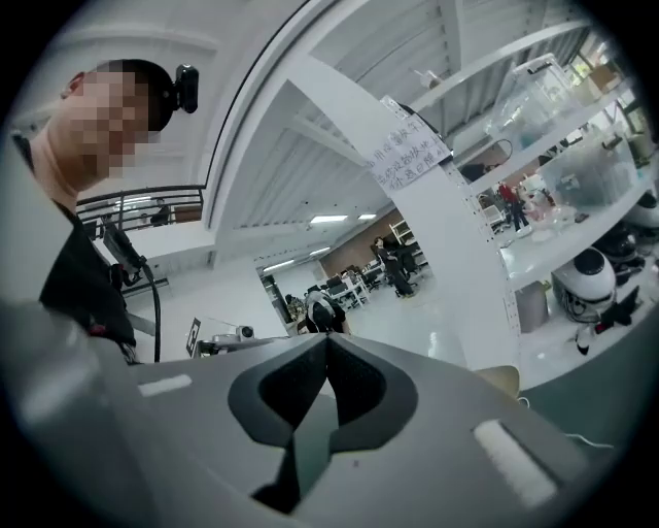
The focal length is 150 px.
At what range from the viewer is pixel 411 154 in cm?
46.3

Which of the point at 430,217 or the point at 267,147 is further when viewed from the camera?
the point at 267,147

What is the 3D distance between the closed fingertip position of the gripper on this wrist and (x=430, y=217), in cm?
57.6

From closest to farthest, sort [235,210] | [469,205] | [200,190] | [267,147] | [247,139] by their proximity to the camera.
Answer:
[469,205] → [247,139] → [267,147] → [235,210] → [200,190]

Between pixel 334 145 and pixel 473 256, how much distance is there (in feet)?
6.851

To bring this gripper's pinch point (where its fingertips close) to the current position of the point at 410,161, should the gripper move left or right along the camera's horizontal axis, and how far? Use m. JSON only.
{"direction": "right", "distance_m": 0.302}

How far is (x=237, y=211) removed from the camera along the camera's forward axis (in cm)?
191.0

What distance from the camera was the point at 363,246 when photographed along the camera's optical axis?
4924 mm

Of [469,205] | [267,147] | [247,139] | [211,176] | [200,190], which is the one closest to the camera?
[469,205]

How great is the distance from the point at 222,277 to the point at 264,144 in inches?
132.64

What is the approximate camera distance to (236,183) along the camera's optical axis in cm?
142.3

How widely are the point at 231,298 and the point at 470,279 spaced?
4.197 meters

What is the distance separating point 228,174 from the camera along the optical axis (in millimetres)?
1380

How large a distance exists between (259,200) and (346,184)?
5.610ft

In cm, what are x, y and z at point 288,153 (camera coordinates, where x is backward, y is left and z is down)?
(-164.3, 50.0, -134.0)

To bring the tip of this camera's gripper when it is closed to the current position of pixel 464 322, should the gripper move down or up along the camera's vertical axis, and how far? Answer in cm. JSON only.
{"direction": "down", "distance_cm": 18.5}

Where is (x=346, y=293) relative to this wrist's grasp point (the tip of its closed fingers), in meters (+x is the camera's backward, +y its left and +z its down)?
(-4.957, -0.563, 0.967)

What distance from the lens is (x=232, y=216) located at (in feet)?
6.322

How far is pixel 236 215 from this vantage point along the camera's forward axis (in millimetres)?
1964

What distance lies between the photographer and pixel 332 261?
524.3 cm

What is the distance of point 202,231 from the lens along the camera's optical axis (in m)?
2.152

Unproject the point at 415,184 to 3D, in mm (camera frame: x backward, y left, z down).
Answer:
(-490, -313, -286)

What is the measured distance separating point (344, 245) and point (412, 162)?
4.734 m

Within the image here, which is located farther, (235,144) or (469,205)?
(235,144)

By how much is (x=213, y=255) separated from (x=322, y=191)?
8.843ft

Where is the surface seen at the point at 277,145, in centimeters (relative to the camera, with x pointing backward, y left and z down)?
(-145.4, 58.4, -130.6)

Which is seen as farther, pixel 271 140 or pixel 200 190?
pixel 200 190
